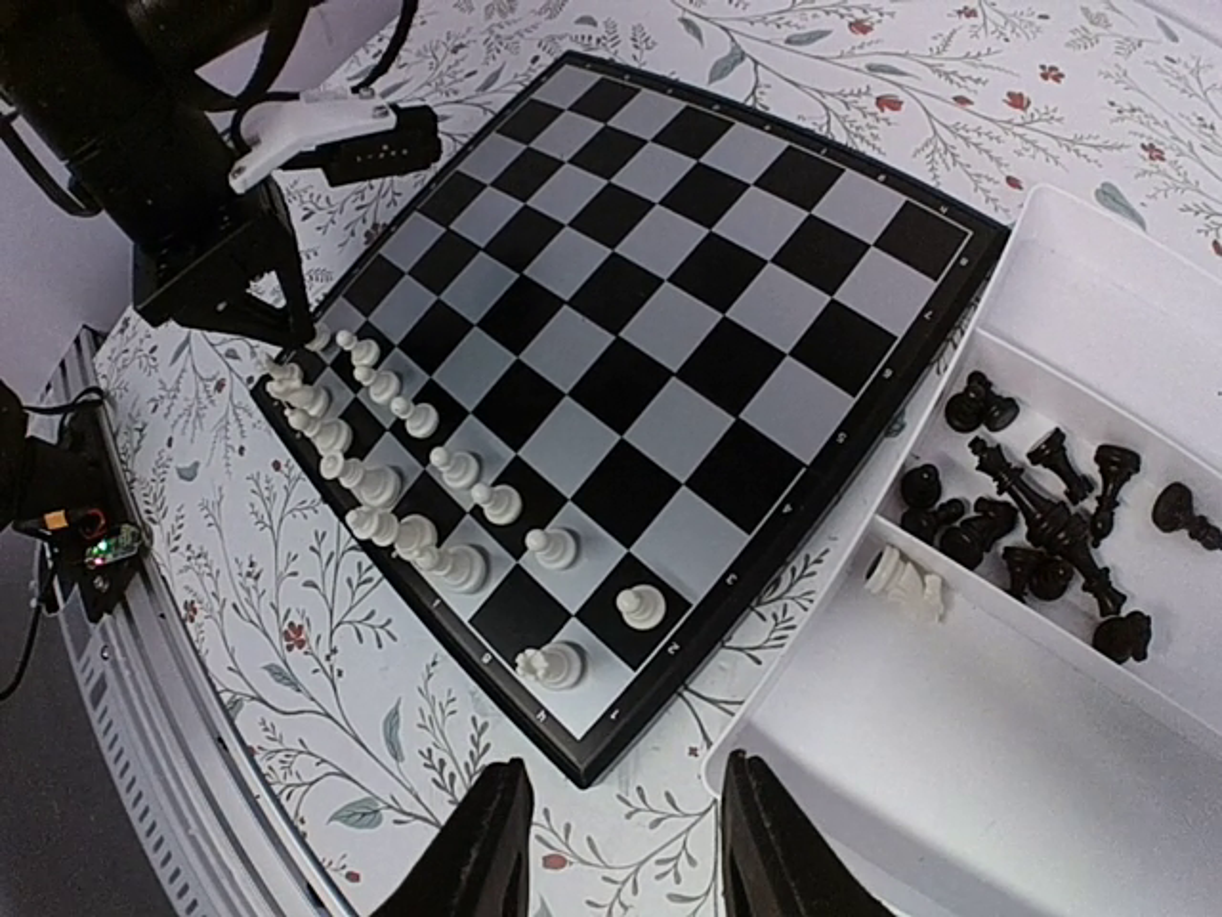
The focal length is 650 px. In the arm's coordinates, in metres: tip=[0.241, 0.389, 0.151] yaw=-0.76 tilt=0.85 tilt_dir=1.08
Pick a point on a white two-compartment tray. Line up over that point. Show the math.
White two-compartment tray: at (990, 768)
Spot straight below the gripper: (736, 733)
Offset right in the picture ≈ 0.091 m
Offset up in the picture ≈ -0.024 m
Picture right, in the arm's axes = (cos(yaw), sin(yaw)) = (cos(-0.76), sin(-0.76)) = (0.725, -0.689)
Picture up, in the arm's axes = (-sin(yaw), cos(yaw)) = (0.689, 0.725)
Move = offset right × picture right + offset up × picture up = 0.091 × (0.725, -0.689) + (-0.024) × (0.689, 0.725) = (0.049, -0.080) m
New position = tip + move = (0.241, 0.389) + (0.049, -0.080) = (0.290, 0.309) m
Length of the move = √(0.049² + (-0.080)²) = 0.094 m
Lined up to begin with (within 0.02 m)? 0.094 ≥ 0.02, so no
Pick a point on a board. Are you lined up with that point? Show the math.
Board: at (669, 304)
Spot straight below the gripper: (736, 733)
Offset right in the picture ≈ -0.013 m
Offset up in the picture ≈ 0.169 m
Picture right, in the arm's axes = (cos(yaw), sin(yaw)) = (cos(-0.76), sin(-0.76)) = (0.725, -0.689)
Picture up, in the arm's axes = (-sin(yaw), cos(yaw)) = (0.689, 0.725)
Move = offset right × picture right + offset up × picture up = -0.013 × (0.725, -0.689) + 0.169 × (0.689, 0.725) = (0.107, 0.131) m
New position = tip + move = (0.241, 0.389) + (0.107, 0.131) = (0.348, 0.520) m
Length of the move = √(0.107² + 0.131²) = 0.169 m
Lined up (within 0.02 m)? 0.169 ≥ 0.02, so no
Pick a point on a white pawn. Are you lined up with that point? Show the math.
White pawn: at (554, 545)
Spot straight below the gripper: (736, 733)
Offset right in the picture ≈ -0.059 m
Offset up in the picture ≈ 0.069 m
Picture right, in the arm's axes = (cos(yaw), sin(yaw)) = (cos(-0.76), sin(-0.76)) = (0.725, -0.689)
Picture up, in the arm's axes = (-sin(yaw), cos(yaw)) = (0.689, 0.725)
Move = offset right × picture right + offset up × picture up = -0.059 × (0.725, -0.689) + 0.069 × (0.689, 0.725) = (0.005, 0.091) m
New position = tip + move = (0.241, 0.389) + (0.005, 0.091) = (0.246, 0.480) m
Length of the move = √(0.005² + 0.091²) = 0.091 m
Lined up (within 0.02 m)? 0.091 ≥ 0.02, so no
